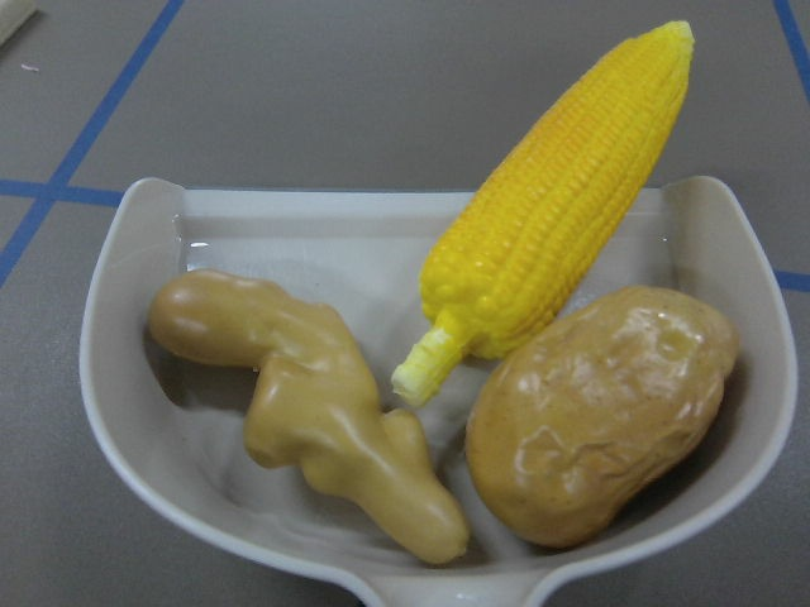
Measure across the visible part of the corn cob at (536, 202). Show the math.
Physical span ≈ 5.2 cm
Edges: (495, 170), (598, 252)
Apparent span = √((598 - 495)² + (252 - 170)²) = 132 px
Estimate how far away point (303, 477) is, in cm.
21.3
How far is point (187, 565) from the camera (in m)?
0.200
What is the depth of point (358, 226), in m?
0.267
